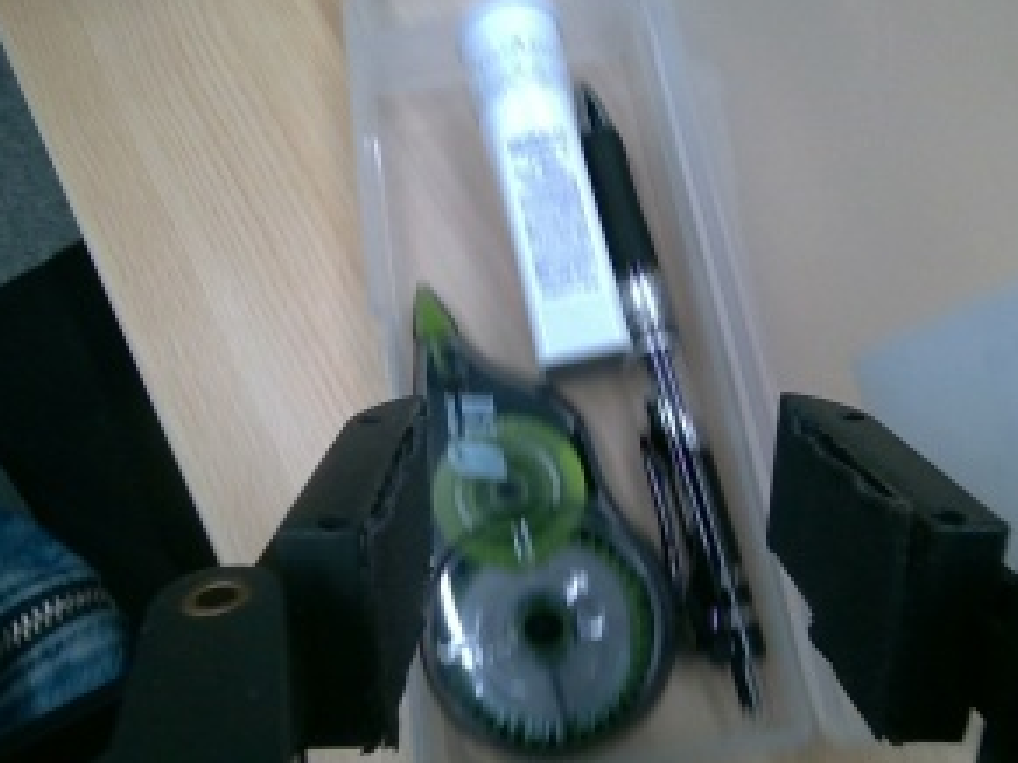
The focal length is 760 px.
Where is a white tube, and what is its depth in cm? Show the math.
Location: (509, 29)
Edges: (503, 185), (581, 167)
Size in the image = sqrt((581 - 503)^2 + (185 - 167)^2) = 80 px
Physical size ≈ 1.8 cm
Depth = focal length * physical size / size in the image = 760 * 1.8 / 80 = 17.1 cm
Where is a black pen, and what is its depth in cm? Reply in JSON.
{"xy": [715, 596], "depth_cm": 15.2}
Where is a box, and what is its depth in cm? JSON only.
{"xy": [921, 264], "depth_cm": 17.7}
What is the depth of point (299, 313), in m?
0.184
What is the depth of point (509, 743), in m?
0.141
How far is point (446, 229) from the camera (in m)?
0.188
